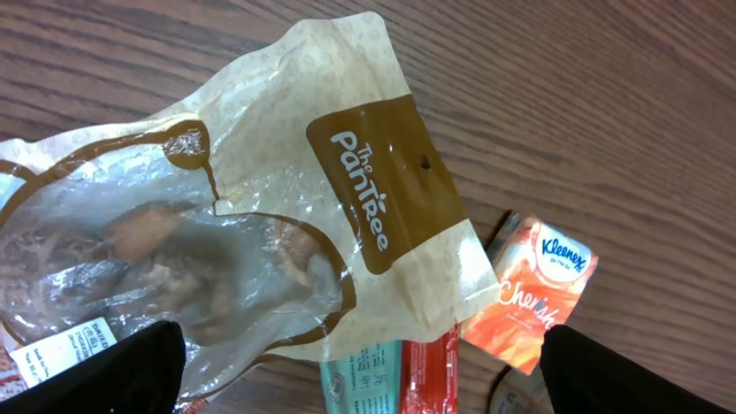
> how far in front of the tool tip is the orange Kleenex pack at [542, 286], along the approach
0.088 m.
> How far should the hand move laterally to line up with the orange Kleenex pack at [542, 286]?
Right 0.092 m.
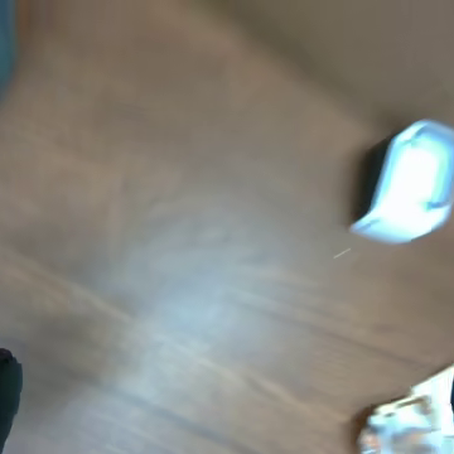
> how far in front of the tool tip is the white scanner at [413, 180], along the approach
0.383 m.
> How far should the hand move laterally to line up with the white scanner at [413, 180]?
Right 0.211 m.
